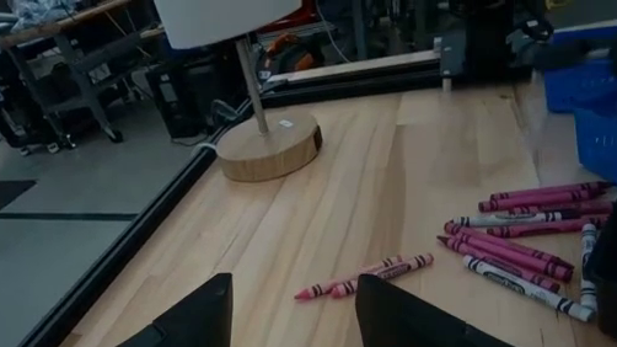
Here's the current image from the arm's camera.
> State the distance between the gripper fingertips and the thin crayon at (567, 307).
23.0 centimetres
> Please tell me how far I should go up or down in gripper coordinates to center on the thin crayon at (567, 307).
down 7.8 centimetres
